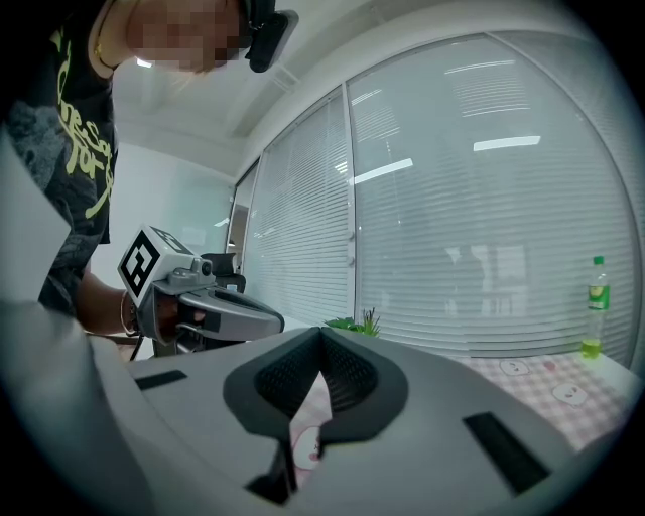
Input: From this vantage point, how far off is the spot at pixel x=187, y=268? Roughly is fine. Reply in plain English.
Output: The spot at pixel x=187, y=268 has a depth from the camera of 15 centimeters.
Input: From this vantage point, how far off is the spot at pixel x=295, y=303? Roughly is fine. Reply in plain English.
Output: The spot at pixel x=295, y=303 has a depth from the camera of 75 centimeters.
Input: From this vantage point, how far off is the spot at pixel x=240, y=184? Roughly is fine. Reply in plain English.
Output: The spot at pixel x=240, y=184 has a depth from the camera of 193 centimeters.
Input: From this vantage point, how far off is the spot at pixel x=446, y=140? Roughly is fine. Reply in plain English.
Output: The spot at pixel x=446, y=140 has a depth from the camera of 36 centimeters.
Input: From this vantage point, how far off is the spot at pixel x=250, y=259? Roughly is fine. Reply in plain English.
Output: The spot at pixel x=250, y=259 has a depth from the camera of 117 centimeters.
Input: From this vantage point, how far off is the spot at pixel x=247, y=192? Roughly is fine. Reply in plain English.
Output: The spot at pixel x=247, y=192 has a depth from the camera of 174 centimeters.
